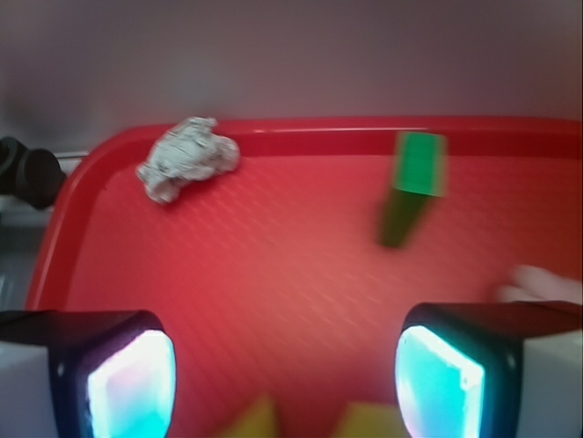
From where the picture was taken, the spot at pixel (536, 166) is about 6.7 inches away.
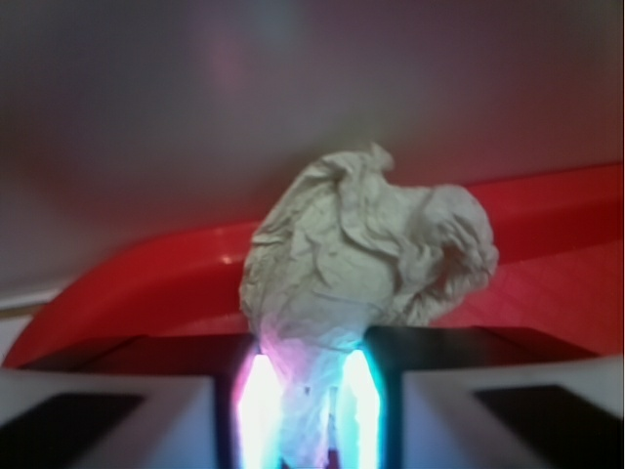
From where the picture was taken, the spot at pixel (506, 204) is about 3.4 inches away.
